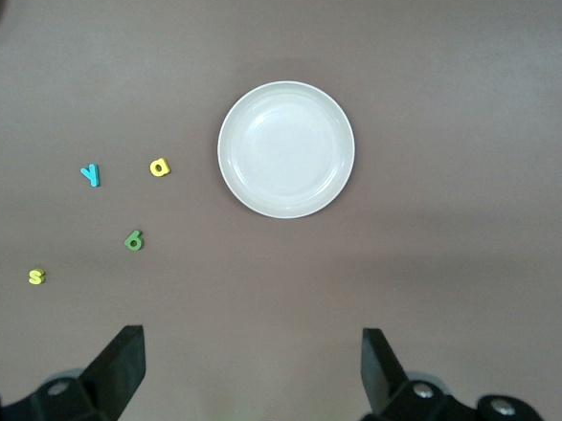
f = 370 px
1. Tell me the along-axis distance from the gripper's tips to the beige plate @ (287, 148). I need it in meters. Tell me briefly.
The along-axis distance from the fingertips to the beige plate @ (287, 148) works out to 0.406 m.
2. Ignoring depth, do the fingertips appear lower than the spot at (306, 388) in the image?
No.
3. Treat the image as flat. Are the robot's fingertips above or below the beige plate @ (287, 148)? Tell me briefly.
In the image, the robot's fingertips are below the beige plate @ (287, 148).
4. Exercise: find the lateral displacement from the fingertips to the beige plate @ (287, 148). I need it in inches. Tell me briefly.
Laterally, the beige plate @ (287, 148) lies away from the gripper tips by 1.0 in right.
